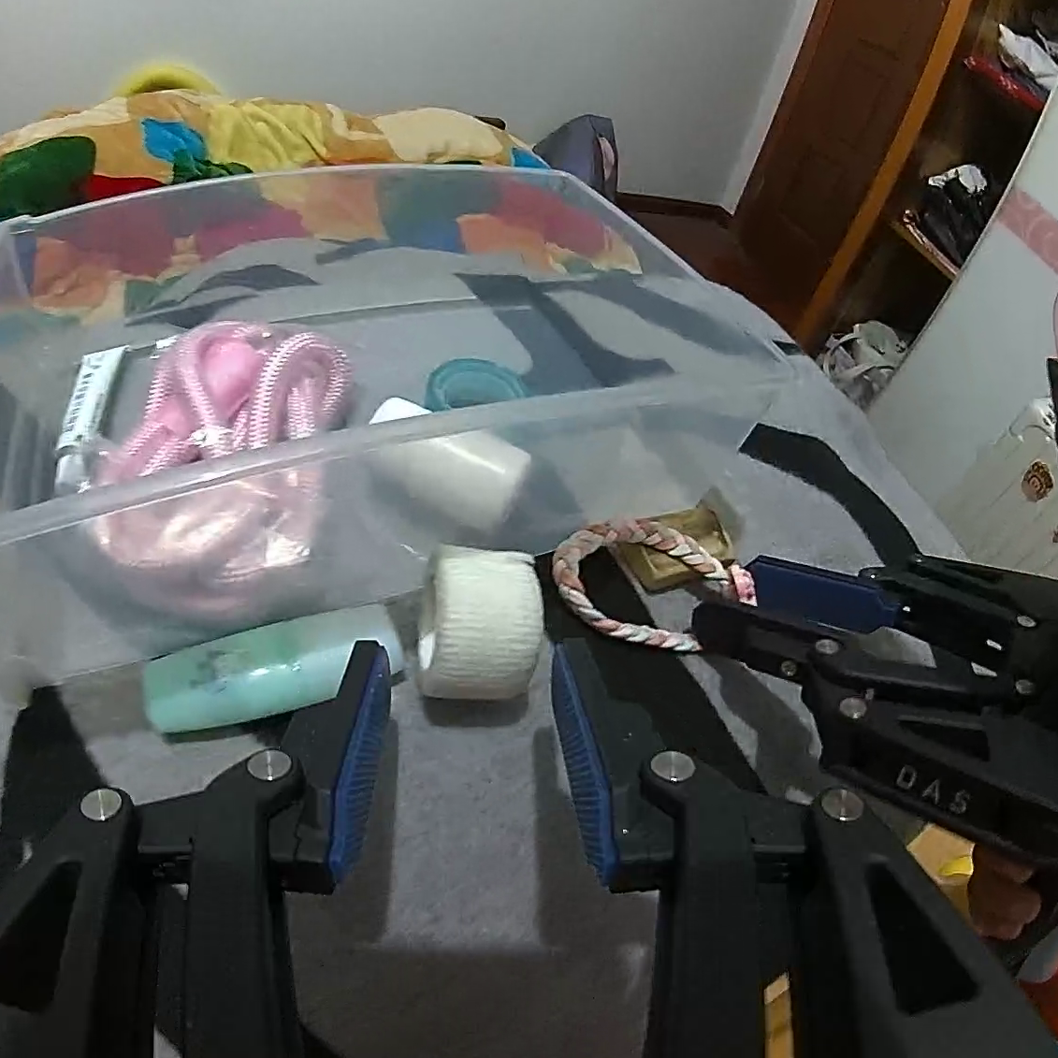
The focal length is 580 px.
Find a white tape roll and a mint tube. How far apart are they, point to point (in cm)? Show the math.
White tape roll: at (481, 625), depth ≈ 13.0 cm
Mint tube: at (250, 672), depth ≈ 13.3 cm
Gap in the image plane ≈ 6.0 cm
Depth gap = 13.3 - 13.0 = 0.3 cm
Straight-line distance = √(gap in the image plane² + depth gap²) = √(6.0² + 0.3²) = 6.0 cm
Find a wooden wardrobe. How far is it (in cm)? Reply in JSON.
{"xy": [895, 143], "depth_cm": 81.9}
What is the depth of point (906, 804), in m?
0.085
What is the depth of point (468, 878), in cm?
12.3
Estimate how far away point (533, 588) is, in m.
0.137
